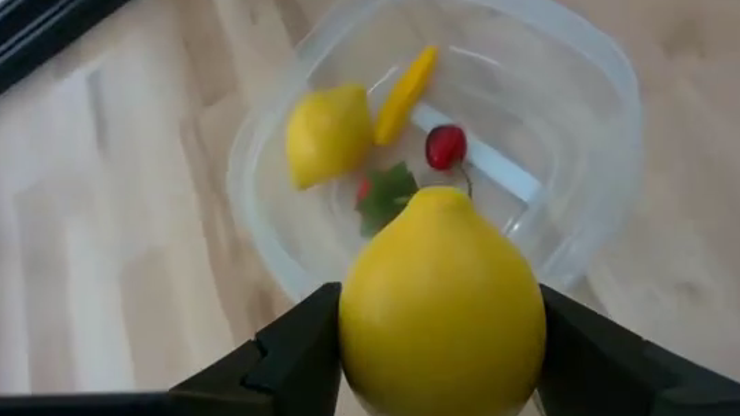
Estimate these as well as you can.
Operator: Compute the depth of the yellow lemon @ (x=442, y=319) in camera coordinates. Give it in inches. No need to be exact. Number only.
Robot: 4
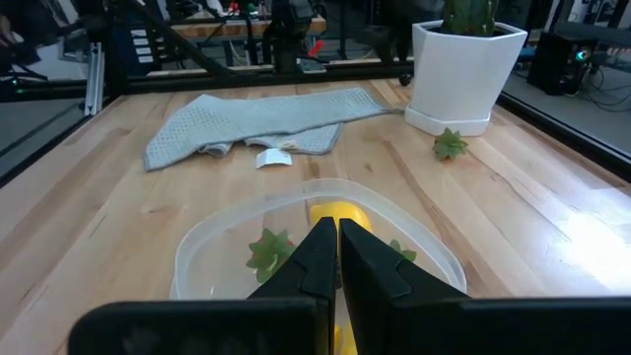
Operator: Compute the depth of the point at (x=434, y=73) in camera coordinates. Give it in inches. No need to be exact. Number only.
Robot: 17
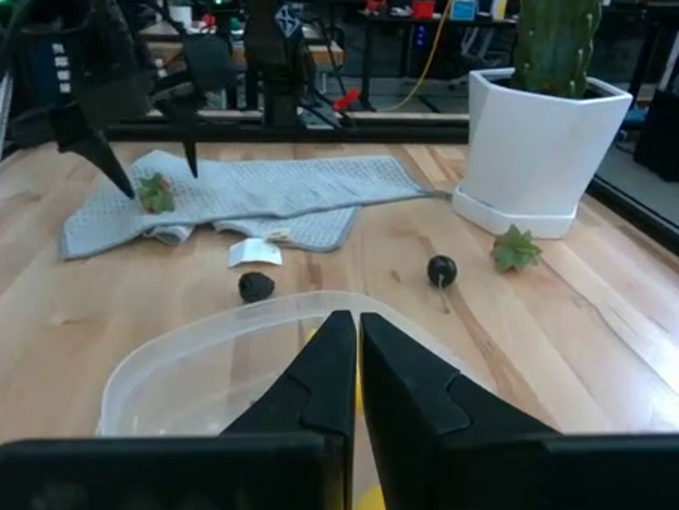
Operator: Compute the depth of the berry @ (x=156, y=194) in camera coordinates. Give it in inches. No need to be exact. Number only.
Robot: 18
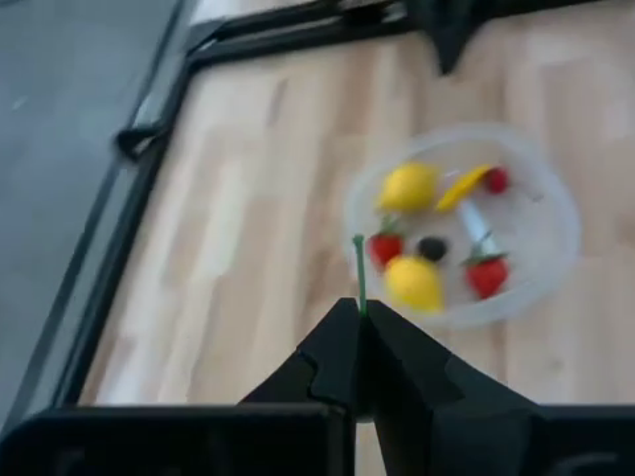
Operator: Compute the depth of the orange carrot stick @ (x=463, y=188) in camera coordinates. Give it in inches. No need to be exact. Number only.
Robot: 15
